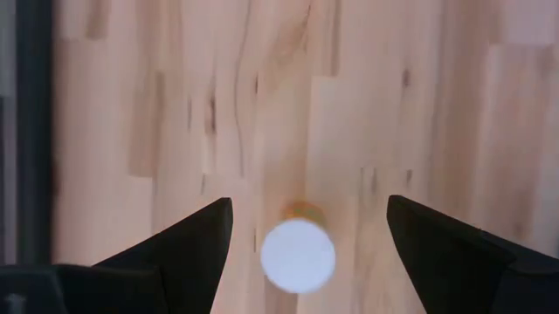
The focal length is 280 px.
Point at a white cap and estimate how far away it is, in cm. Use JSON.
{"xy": [298, 253], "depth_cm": 16.6}
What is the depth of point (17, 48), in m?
0.234
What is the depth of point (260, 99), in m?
0.230
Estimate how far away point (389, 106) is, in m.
0.220
